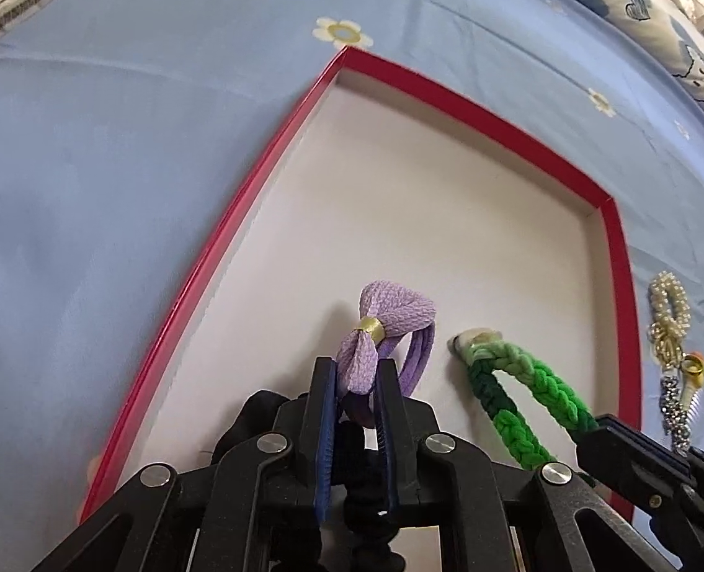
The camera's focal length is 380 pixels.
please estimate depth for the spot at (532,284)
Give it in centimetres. 20 cm
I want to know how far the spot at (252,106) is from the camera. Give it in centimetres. 19 cm
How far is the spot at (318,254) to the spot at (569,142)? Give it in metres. 0.26 m
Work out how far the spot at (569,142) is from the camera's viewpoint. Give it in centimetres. 28 cm
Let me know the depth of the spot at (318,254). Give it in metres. 0.16 m
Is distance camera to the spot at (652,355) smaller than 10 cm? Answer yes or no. no
